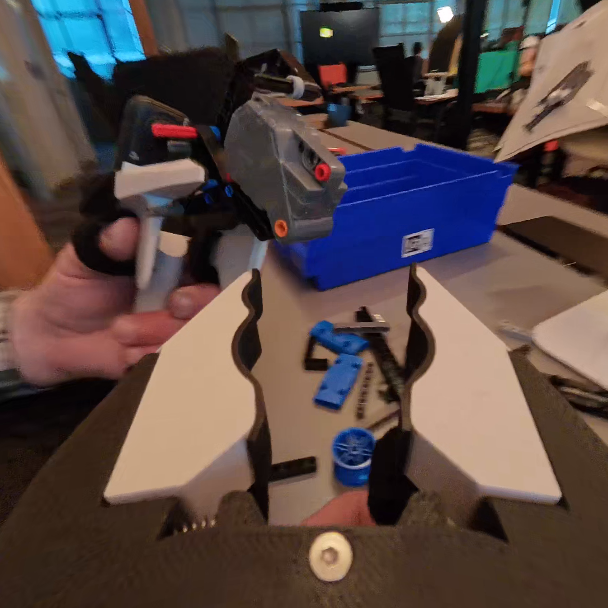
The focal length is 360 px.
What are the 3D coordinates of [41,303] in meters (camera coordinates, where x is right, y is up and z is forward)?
(-0.170, 0.000, 0.257)

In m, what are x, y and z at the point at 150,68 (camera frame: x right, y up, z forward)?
(-0.391, 0.614, 0.997)

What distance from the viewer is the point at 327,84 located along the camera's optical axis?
4.938 m

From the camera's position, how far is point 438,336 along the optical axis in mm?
93

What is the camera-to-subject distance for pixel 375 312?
0.384 m

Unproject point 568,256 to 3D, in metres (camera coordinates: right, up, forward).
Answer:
(0.340, 0.059, 0.434)

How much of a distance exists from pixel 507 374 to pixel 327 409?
8.46 inches

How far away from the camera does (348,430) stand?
24.1 cm

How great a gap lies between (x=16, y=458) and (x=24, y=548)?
0.255 meters

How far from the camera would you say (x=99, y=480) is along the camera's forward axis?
2.58 inches

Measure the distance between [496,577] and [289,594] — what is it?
27 millimetres

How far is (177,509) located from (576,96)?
0.369 m

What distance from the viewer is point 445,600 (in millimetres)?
44

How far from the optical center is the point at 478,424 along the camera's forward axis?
7.0 centimetres

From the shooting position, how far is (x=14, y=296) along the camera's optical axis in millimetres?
285

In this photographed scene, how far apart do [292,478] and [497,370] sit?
193mm

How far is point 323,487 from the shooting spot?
0.231m
